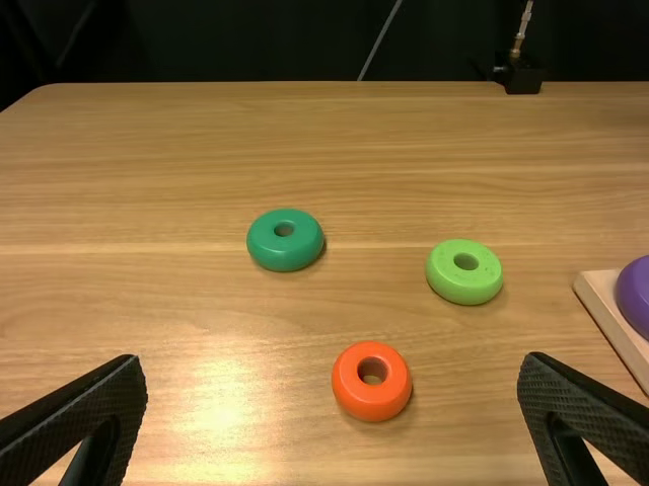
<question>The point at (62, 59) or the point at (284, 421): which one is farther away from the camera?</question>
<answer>The point at (62, 59)</answer>
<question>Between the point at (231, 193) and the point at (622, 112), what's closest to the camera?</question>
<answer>The point at (231, 193)</answer>
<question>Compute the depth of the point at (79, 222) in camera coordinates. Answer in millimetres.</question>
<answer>335 mm</answer>
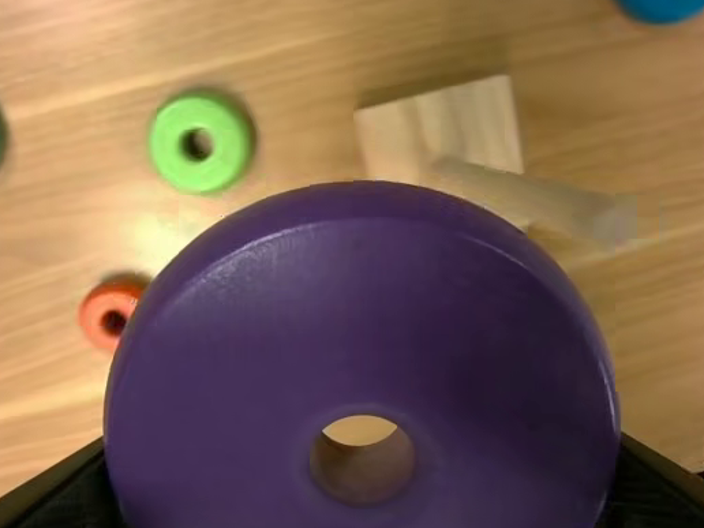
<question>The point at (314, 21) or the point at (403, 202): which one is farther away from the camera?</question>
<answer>The point at (314, 21)</answer>
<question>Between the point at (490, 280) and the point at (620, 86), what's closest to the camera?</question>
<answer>The point at (490, 280)</answer>
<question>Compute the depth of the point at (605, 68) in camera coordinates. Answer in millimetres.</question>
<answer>301 mm</answer>
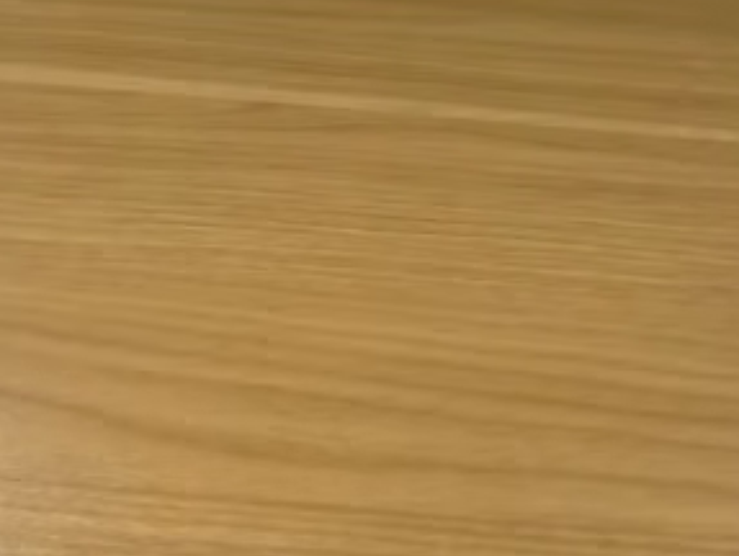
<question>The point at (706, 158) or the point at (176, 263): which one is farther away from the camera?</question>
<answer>The point at (706, 158)</answer>
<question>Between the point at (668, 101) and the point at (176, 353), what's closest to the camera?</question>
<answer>The point at (176, 353)</answer>
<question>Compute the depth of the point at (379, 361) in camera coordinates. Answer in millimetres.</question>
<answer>308 mm</answer>
